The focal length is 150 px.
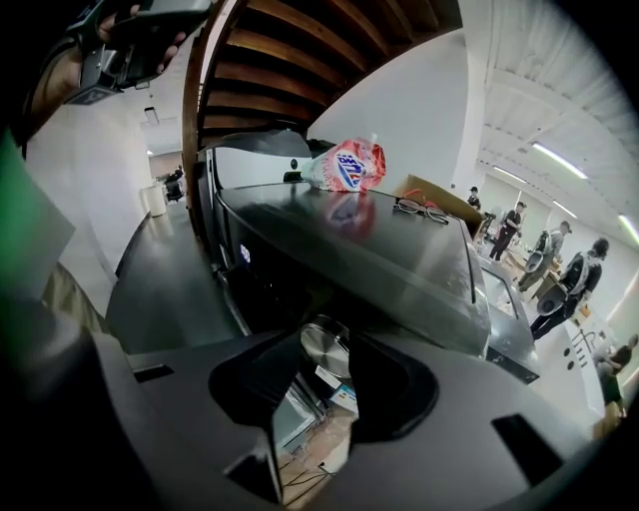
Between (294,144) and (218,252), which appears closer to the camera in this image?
(294,144)

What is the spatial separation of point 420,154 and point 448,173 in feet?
0.941

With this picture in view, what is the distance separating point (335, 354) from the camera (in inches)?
4.50

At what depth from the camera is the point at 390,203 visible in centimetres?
39.2

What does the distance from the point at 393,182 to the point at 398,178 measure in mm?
62

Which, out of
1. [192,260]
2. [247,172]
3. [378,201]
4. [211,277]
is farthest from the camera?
[192,260]

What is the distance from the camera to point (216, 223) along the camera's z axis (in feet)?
2.492

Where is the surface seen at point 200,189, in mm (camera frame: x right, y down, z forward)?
(-785, -438, 782)

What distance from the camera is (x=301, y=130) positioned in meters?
1.621

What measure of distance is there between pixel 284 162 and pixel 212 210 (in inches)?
19.68

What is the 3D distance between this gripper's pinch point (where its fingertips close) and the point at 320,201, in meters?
0.276

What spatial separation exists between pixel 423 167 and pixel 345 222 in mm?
1387

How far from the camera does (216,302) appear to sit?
1.010 meters

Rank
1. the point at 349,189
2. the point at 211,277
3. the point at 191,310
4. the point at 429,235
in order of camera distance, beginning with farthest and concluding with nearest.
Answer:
the point at 211,277 → the point at 191,310 → the point at 349,189 → the point at 429,235

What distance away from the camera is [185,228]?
2.081 m

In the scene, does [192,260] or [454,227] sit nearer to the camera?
[454,227]

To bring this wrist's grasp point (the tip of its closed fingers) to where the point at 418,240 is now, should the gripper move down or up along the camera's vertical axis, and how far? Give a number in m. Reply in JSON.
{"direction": "up", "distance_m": 0.076}

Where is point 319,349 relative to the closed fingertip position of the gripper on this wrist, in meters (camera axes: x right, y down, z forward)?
(0.007, 0.032, 0.017)

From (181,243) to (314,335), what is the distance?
2.511m

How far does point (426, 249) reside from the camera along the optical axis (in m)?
0.170

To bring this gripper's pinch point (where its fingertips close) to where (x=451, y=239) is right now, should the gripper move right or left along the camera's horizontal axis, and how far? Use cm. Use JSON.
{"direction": "right", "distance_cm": 23.8}

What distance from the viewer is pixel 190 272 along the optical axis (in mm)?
1238

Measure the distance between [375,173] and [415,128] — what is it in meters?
1.144

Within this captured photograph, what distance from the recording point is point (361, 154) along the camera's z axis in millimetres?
413

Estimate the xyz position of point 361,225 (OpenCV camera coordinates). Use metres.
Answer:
(0.058, -0.043, 0.202)

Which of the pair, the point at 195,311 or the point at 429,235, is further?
the point at 195,311

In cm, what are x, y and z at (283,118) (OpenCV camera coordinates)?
(-43.3, -160.1, 135.8)
